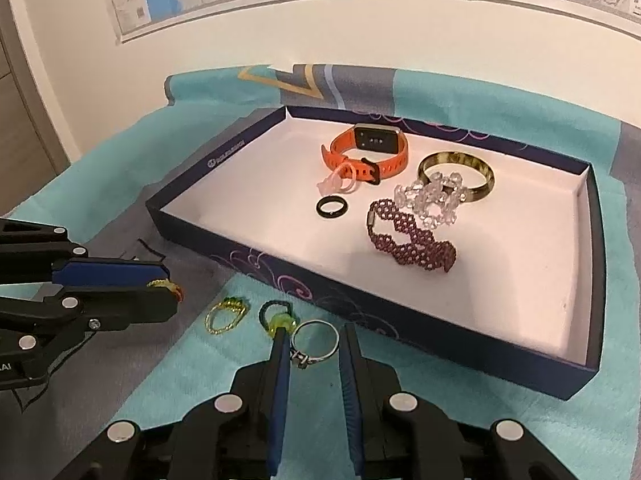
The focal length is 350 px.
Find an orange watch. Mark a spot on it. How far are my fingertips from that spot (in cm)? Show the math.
Where the fingertips would meet: pixel (314, 348), depth ≈ 12.9 cm
Orange watch: pixel (378, 139), depth ≈ 28.9 cm
Forward = object depth − fingertip depth = 28.9 − 12.9 = 16.0 cm
Right of the fingertips ≈ 5.7 cm
Down from the fingertips ≈ -13.4 cm
Straight-line distance = √(forward² + right² + down²) = √(16.0² + 5.7² + (-13.4)²) = 21.6 cm
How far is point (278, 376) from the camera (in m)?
0.092
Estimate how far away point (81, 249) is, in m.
0.150
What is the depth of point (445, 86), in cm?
32.1
